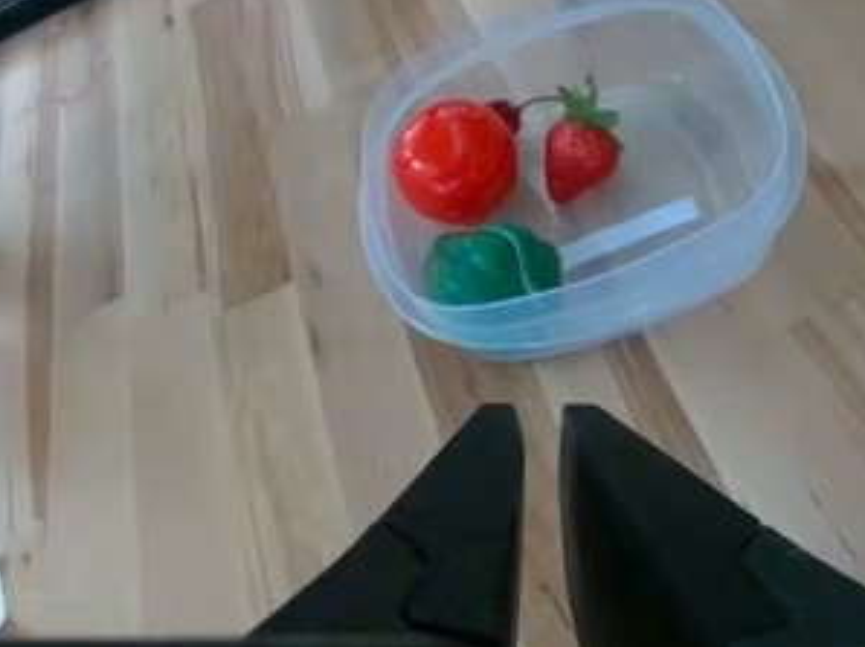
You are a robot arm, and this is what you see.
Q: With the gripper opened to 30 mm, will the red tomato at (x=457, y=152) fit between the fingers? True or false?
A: False.
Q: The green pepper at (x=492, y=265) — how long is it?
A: 52 mm.
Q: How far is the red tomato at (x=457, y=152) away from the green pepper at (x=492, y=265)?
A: 64 mm.
